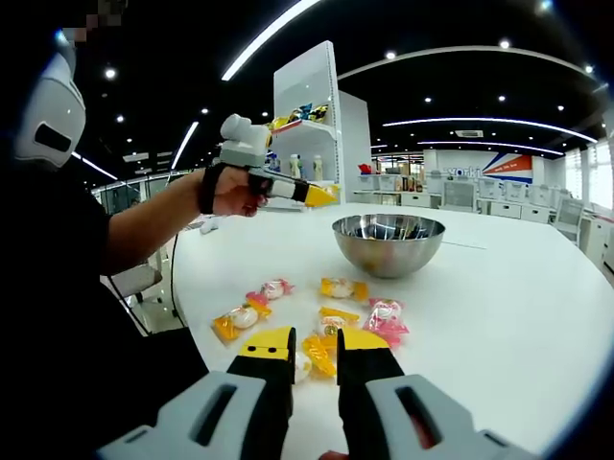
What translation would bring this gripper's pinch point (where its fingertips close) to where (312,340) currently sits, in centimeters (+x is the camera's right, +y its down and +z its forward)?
(-1.5, 5.6, 5.7)

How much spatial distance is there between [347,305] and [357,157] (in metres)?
3.310

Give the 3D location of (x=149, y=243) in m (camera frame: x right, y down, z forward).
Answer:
(-0.265, 0.020, 0.241)

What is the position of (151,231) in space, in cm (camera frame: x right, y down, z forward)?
(-25.4, 0.1, 23.6)

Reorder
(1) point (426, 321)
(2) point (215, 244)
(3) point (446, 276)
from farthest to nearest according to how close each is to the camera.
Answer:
(2) point (215, 244)
(3) point (446, 276)
(1) point (426, 321)

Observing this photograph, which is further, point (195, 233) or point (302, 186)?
point (195, 233)

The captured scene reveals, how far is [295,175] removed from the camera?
1194 mm

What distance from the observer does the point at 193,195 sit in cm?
25.5

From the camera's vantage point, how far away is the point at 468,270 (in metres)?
0.305

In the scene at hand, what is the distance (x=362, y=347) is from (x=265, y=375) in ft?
0.152

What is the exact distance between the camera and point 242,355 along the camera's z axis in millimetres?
72

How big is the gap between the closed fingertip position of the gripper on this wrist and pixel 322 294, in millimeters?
175

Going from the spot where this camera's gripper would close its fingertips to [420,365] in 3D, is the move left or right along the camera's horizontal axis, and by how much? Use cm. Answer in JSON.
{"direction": "right", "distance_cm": 9.0}

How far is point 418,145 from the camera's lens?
5441 mm

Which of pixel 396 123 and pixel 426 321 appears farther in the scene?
pixel 396 123

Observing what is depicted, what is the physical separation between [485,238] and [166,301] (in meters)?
2.337

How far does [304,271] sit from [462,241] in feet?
1.475

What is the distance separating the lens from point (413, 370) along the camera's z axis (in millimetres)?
141

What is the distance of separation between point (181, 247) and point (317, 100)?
4.315 feet

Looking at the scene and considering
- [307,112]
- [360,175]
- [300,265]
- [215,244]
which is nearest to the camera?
[300,265]

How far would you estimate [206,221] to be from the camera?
2.650 ft

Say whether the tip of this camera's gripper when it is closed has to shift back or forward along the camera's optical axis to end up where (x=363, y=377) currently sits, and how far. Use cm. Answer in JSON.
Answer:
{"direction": "back", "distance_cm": 6.7}

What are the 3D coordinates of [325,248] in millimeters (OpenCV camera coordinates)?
(25, 44, 507)

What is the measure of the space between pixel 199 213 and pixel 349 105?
359.8cm

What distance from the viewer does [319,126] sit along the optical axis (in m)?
1.133

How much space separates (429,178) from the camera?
2069mm
